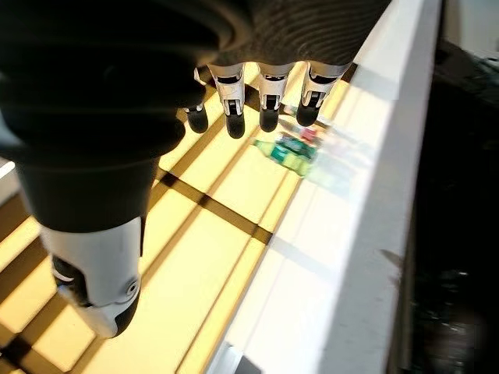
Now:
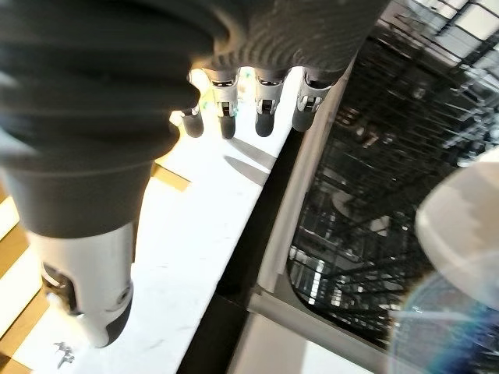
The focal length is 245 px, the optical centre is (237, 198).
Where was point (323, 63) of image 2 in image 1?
on the gripper
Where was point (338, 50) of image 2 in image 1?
on the gripper
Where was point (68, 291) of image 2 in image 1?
on the gripper
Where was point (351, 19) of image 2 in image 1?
on the gripper
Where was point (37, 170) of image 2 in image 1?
on the gripper
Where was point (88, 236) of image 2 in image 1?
on the gripper
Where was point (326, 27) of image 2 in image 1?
on the gripper
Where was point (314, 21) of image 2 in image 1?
on the gripper
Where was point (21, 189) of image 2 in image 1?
on the gripper
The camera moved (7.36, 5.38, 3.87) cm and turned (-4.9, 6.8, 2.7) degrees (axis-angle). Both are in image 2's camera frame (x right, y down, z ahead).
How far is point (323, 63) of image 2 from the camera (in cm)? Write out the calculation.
Same point in image 1: it moves with the camera, so can't triangulate
Depth by eye: about 8.1 cm
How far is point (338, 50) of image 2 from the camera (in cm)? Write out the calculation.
Same point in image 1: it moves with the camera, so can't triangulate
Depth by eye: about 7.5 cm
